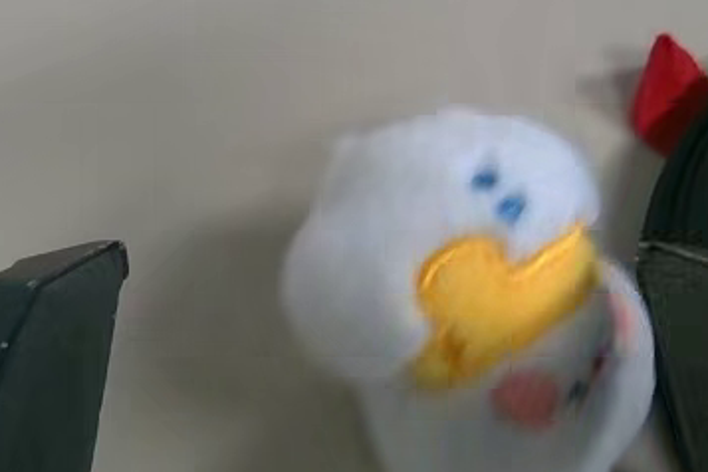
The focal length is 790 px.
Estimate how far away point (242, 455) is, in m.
0.122
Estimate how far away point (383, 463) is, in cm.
12.7
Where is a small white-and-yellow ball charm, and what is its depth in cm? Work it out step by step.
Pixel: (469, 316)
Opposite edges: (342, 376), (617, 268)
Size in the image = √((617 - 342)² + (376 - 268)²) = 295 px
Physical size ≈ 4.5 cm
Distance = focal length × physical size / size in the image = 790 × 4.5 / 295 = 12.1 cm
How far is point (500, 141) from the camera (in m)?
0.125
